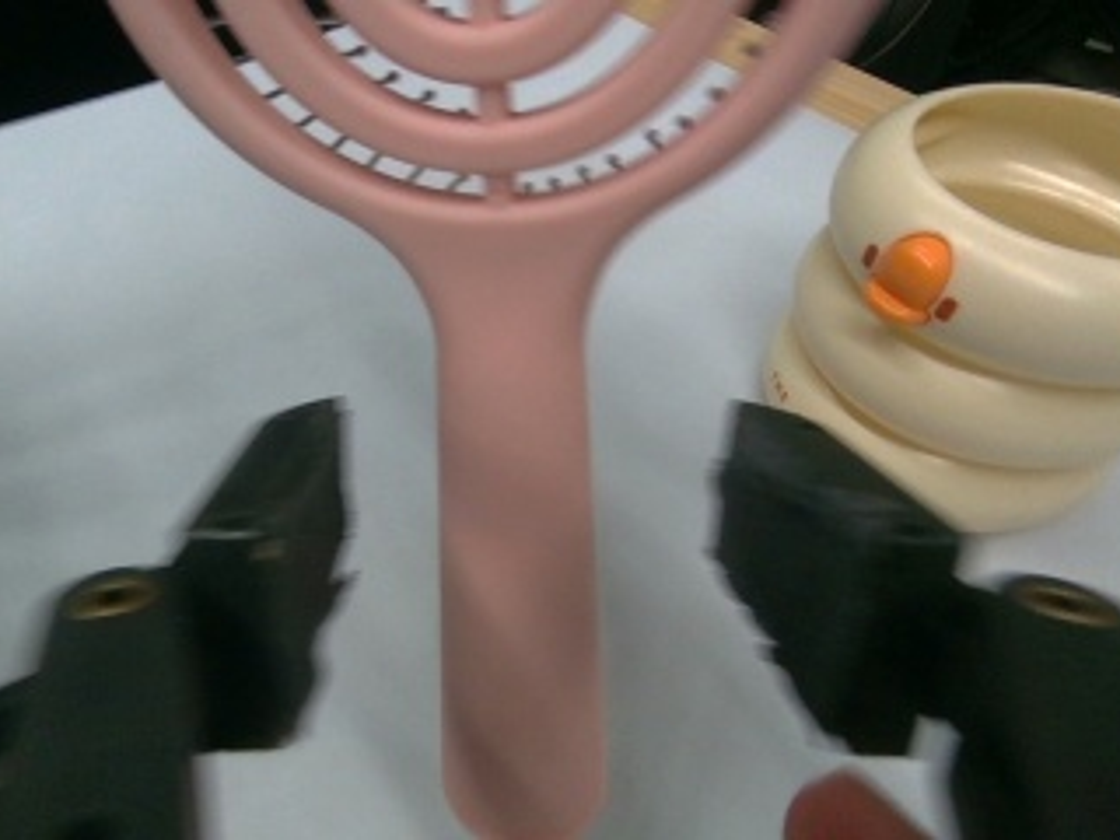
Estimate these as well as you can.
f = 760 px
lens-to-pink hairbrush distance (cm) = 10.0
estimated depth of the small orange knob (cm) = 17.5
the small orange knob real width (cm) = 1.6
